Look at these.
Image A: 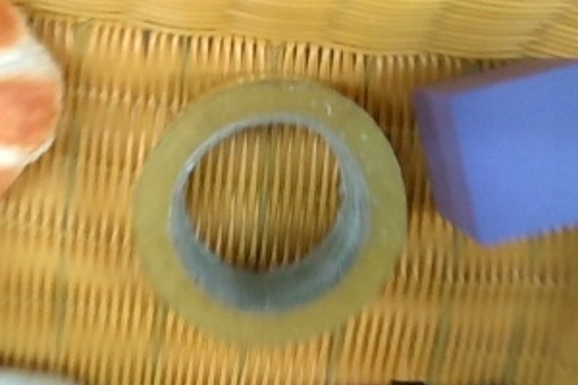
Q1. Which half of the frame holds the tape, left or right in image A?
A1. left

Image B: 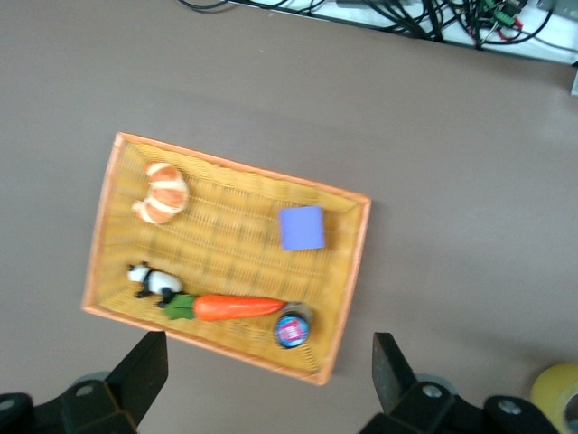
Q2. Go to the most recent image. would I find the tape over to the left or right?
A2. right

